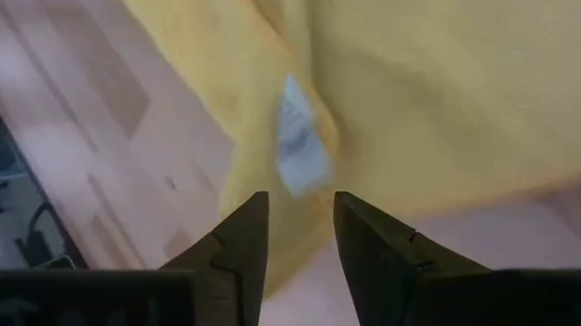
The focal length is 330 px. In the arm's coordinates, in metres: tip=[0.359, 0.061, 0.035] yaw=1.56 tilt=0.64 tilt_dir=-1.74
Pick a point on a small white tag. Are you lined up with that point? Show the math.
Small white tag: at (303, 164)
Going straight down, the gripper lands at: (354, 168)
Error right in the image ~ -0.012 m
Error up in the image ~ 0.007 m
Image right, in the arm's axes = (cos(yaw), sin(yaw)) = (cos(1.56), sin(1.56)) = (0.011, 1.000)
Image up, in the arm's axes = (-sin(yaw), cos(yaw)) = (-1.000, 0.011)
Move = error right * image right + error up * image up = -0.012 * (0.011, 1.000) + 0.007 * (-1.000, 0.011) = (-0.007, -0.012) m
New position = tip + move = (0.359, 0.061) + (-0.007, -0.012) = (0.352, 0.049) m
Length of the move = sqrt((-0.007)**2 + (-0.012)**2) = 0.014 m
Lined up (within 0.02 m)? 0.014 < 0.02, so yes
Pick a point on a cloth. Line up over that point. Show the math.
Cloth: at (432, 53)
Going straight down, the gripper lands at: (354, 168)
Error right in the image ~ 0.025 m
Error up in the image ~ 0.049 m
Image right, in the arm's axes = (cos(yaw), sin(yaw)) = (cos(1.56), sin(1.56)) = (0.011, 1.000)
Image up, in the arm's axes = (-sin(yaw), cos(yaw)) = (-1.000, 0.011)
Move = error right * image right + error up * image up = 0.025 * (0.011, 1.000) + 0.049 * (-1.000, 0.011) = (-0.049, 0.026) m
New position = tip + move = (0.359, 0.061) + (-0.049, 0.026) = (0.310, 0.087) m
Length of the move = sqrt((-0.049)**2 + 0.026**2) = 0.055 m
Lined up before moving (within 0.02 m)? 0.055 >= 0.02, so no
